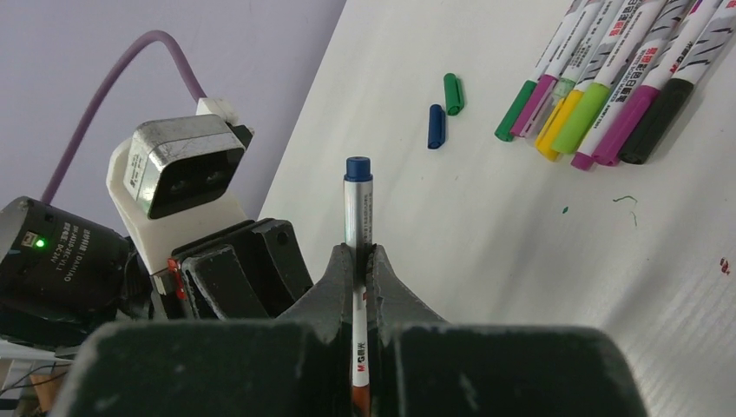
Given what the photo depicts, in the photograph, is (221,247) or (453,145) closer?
(221,247)

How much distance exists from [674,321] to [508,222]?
0.331ft

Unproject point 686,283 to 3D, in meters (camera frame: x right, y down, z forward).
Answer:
(0.135, 0.031, 0.157)

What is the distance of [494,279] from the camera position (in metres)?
0.238

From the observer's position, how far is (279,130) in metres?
0.734

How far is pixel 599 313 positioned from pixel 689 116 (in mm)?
101

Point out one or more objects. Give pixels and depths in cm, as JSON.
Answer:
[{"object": "loose green cap", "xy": [452, 93], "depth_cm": 31.6}, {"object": "loose blue cap", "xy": [436, 126], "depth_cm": 32.2}, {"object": "thin grey barrel", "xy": [357, 208], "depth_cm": 13.7}]

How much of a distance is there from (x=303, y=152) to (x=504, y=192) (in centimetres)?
43.3

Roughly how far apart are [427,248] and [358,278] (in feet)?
0.662

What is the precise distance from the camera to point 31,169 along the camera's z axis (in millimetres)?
602

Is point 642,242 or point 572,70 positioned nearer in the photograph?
point 642,242

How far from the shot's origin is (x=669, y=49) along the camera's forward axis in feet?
0.590

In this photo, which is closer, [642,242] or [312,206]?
[642,242]

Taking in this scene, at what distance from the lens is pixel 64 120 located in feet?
1.957

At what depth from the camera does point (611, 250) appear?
18.5 cm

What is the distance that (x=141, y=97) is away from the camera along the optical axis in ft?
2.058

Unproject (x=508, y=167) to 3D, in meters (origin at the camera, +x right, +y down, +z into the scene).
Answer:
(0.097, -0.029, 0.255)

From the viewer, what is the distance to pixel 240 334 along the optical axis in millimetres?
34
